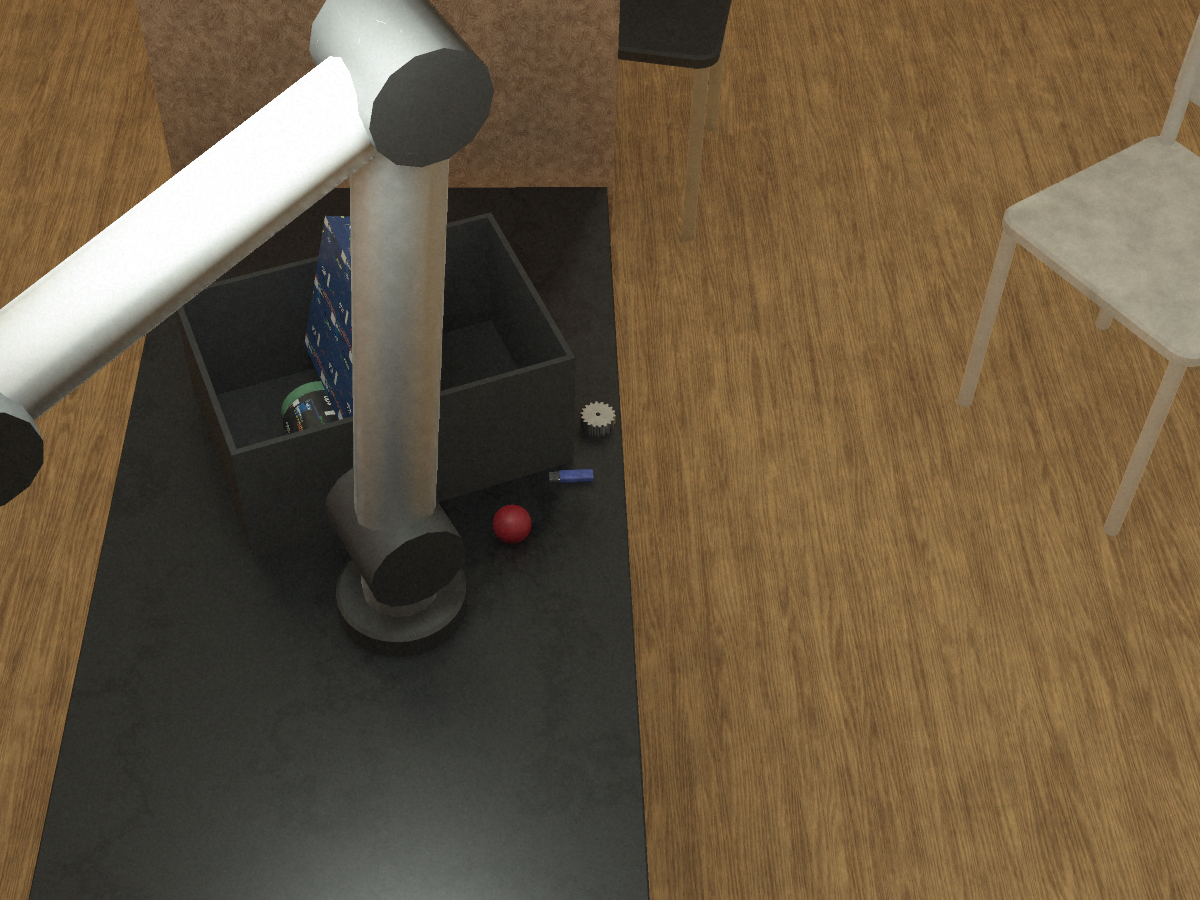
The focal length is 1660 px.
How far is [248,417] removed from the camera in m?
1.952

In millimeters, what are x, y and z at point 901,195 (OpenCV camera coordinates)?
(652, -550, 3582)

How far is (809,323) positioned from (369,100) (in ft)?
7.088

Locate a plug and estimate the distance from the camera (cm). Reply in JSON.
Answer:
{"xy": [571, 476], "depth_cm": 189.5}

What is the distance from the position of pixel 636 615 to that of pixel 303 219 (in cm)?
97.3

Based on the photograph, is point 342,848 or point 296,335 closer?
point 342,848

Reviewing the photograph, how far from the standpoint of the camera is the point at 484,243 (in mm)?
1975

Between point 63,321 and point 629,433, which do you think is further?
point 629,433

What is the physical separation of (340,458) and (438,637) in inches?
8.55

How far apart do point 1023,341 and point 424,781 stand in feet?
6.605

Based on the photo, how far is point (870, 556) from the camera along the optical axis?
2.920m

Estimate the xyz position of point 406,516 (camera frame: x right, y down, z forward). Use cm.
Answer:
(-18.8, 6.5, 161.1)

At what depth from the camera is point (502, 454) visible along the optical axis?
1.863 metres

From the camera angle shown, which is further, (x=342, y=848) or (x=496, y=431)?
(x=496, y=431)

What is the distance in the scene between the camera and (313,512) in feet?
5.918

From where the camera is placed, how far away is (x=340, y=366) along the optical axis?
1817 mm

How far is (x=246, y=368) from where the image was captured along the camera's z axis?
196.4 cm

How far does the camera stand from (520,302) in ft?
6.290
